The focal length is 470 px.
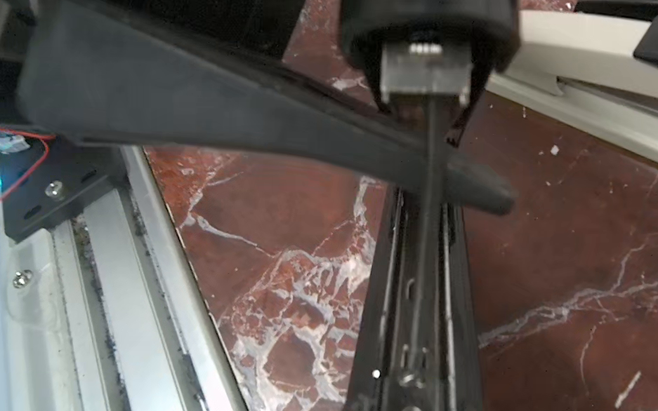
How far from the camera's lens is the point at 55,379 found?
257 millimetres

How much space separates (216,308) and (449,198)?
193 millimetres

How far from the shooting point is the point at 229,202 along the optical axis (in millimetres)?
281

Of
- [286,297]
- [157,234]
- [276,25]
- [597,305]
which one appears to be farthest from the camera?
[157,234]

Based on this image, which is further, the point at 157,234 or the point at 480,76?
the point at 157,234

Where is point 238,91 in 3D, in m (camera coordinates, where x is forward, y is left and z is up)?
(0.075, 0.013, 0.017)

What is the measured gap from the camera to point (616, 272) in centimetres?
18.6

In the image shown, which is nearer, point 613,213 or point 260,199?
point 613,213

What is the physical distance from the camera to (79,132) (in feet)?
0.262

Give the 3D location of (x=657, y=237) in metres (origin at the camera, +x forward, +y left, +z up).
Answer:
(0.186, -0.140, -0.013)

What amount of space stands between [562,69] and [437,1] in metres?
0.177

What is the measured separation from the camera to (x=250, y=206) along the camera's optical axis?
274 mm

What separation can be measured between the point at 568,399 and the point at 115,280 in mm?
229

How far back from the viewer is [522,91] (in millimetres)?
237

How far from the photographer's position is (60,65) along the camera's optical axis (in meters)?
0.077

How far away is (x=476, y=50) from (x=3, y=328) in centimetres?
29.7

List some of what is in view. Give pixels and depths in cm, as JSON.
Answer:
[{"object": "stapler", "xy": [413, 383], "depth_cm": 7.0}]

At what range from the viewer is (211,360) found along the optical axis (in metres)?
0.235
